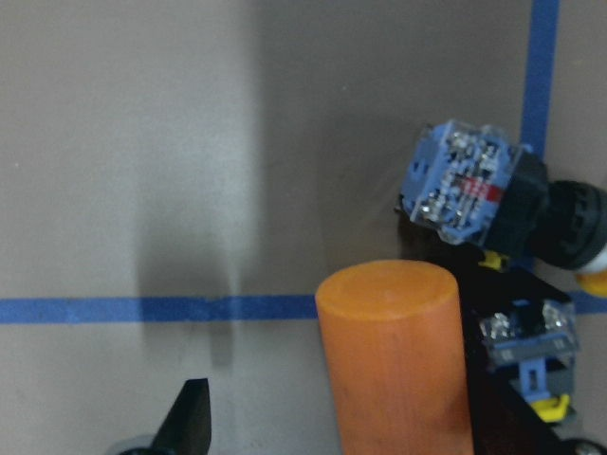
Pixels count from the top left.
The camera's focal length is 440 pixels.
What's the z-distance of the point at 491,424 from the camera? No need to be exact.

134 millimetres

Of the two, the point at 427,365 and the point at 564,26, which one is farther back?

the point at 564,26

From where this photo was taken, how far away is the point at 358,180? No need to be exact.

165 millimetres

